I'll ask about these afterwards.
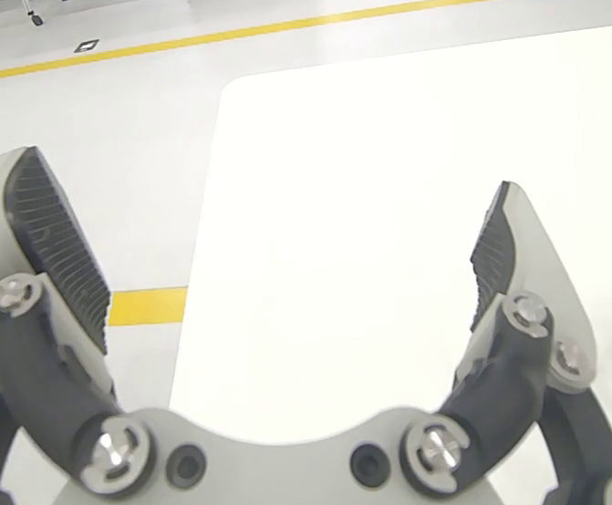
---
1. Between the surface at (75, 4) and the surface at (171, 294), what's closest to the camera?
surface at (171, 294)
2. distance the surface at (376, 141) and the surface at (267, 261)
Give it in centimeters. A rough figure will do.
15
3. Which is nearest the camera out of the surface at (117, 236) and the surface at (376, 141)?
surface at (376, 141)
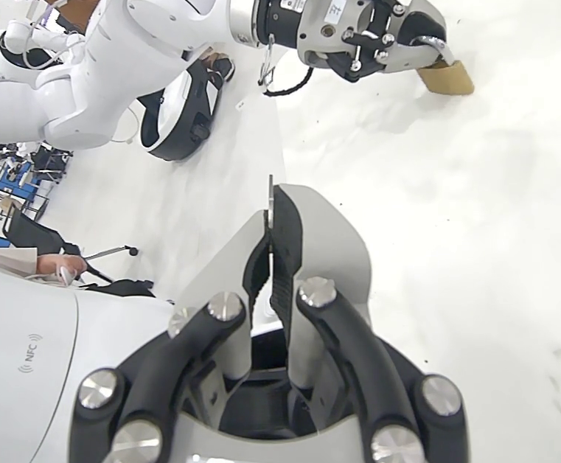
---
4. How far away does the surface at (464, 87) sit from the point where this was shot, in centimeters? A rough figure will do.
30
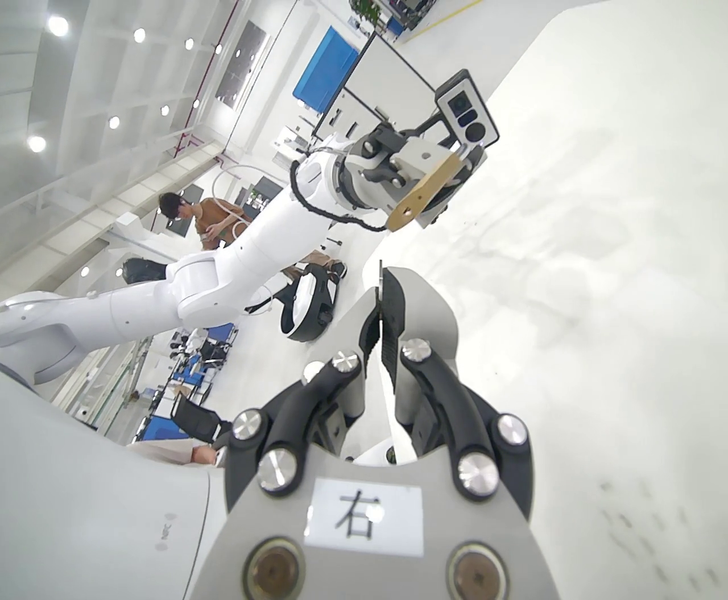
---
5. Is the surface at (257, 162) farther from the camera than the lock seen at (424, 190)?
Yep.
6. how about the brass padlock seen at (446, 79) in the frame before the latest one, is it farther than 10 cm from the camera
Yep.
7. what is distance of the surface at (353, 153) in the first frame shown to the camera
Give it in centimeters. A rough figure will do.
40
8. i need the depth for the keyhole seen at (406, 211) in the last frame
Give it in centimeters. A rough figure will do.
17
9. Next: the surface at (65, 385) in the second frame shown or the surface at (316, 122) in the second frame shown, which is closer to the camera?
surface at (65, 385) in the second frame shown
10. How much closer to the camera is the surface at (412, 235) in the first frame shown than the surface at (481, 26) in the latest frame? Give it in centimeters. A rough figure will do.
232
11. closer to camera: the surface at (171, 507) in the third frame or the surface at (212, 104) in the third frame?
surface at (171, 507) in the third frame
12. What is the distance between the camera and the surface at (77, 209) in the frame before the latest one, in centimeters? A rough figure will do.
393
